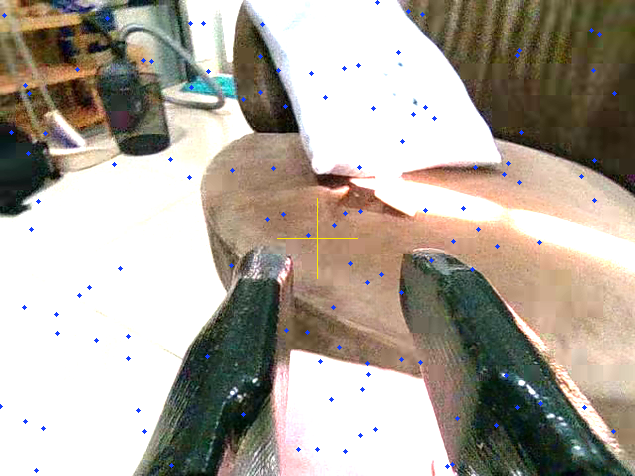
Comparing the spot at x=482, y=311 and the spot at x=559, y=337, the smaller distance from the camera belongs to the spot at x=482, y=311.
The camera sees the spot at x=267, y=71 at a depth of 67.3 centimeters.
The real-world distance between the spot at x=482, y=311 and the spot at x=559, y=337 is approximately 34.6 centimeters.
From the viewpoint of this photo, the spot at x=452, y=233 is 43.3 centimeters away.
